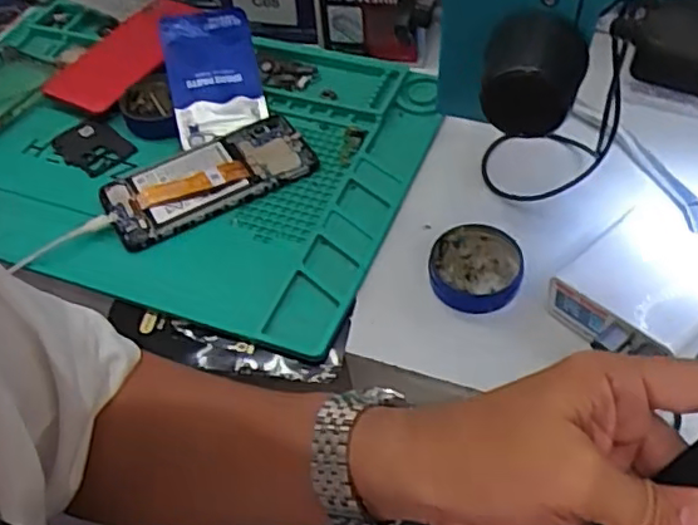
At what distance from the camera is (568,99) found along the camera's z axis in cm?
36.2

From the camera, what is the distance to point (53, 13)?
76.6 cm

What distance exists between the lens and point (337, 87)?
63.7 centimetres

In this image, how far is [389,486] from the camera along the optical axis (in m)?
0.307

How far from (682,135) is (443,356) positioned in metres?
0.299

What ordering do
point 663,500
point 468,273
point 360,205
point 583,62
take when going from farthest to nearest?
1. point 360,205
2. point 468,273
3. point 583,62
4. point 663,500

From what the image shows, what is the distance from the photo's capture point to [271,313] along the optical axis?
0.488 metres

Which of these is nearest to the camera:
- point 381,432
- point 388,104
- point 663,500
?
point 663,500

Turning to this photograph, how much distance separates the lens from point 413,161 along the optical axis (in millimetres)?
560

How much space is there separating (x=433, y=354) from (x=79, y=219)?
299mm

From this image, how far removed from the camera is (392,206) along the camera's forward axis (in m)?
0.540

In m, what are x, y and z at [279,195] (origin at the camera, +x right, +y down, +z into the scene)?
(-0.054, -0.052, 0.562)

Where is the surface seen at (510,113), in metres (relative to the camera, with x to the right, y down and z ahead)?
(0.082, -0.076, 0.369)

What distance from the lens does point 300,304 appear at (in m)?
0.492

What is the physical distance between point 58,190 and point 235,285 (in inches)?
7.41

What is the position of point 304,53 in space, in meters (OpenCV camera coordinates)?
(-0.041, -0.194, 0.675)

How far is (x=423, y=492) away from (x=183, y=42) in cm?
46.2

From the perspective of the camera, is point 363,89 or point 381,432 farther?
point 363,89

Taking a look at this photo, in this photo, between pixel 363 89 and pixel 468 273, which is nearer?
pixel 468 273

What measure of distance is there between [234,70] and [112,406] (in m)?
0.327

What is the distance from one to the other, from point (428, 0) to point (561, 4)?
0.091 metres

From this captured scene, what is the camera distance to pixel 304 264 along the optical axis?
51.0 cm

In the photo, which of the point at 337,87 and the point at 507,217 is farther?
the point at 337,87
